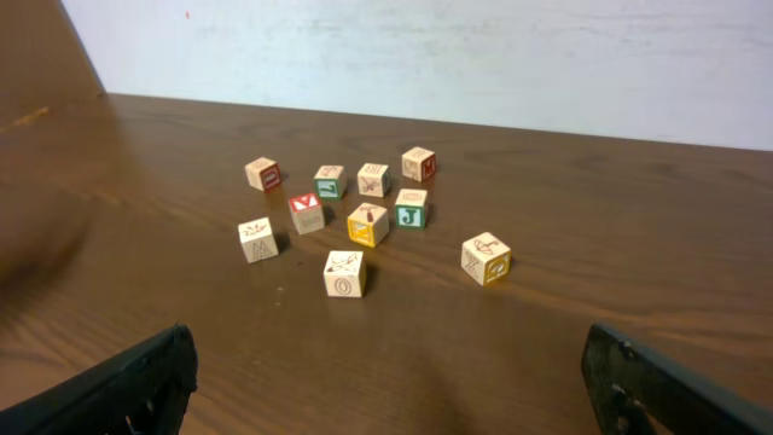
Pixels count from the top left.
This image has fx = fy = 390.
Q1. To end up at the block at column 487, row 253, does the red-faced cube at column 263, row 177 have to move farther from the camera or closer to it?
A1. closer

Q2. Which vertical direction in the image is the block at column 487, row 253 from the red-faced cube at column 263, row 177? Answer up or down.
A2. down

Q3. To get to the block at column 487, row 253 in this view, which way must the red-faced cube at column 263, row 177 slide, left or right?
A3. right

